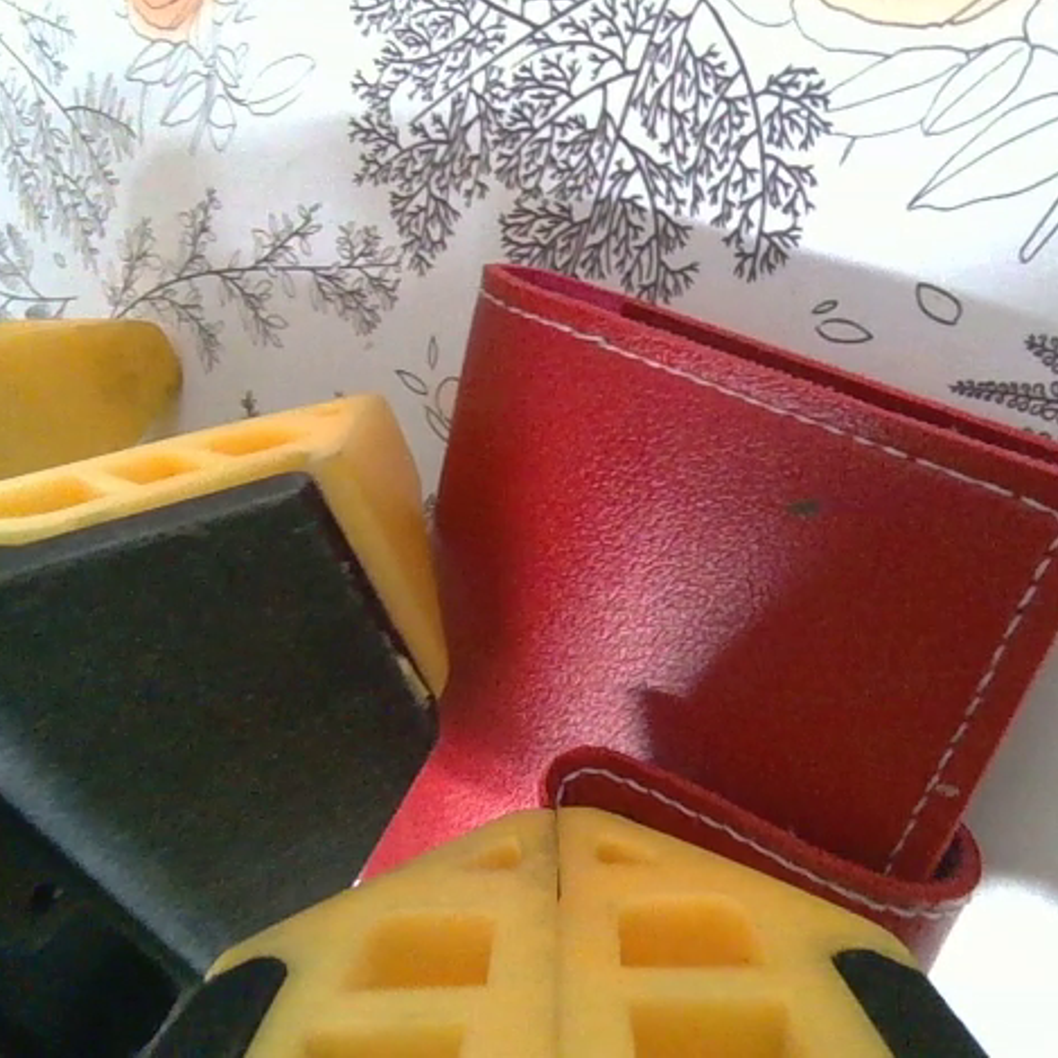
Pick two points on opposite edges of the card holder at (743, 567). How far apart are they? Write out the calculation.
Real size ≈ 6.3 cm
Opposite edges: (441, 567), (1031, 676)
Size in the image = √((1031 − 441)² + (676 − 567)²) = 600 px
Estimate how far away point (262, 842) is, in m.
0.088
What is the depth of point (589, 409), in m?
0.089
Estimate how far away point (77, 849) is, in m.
0.075
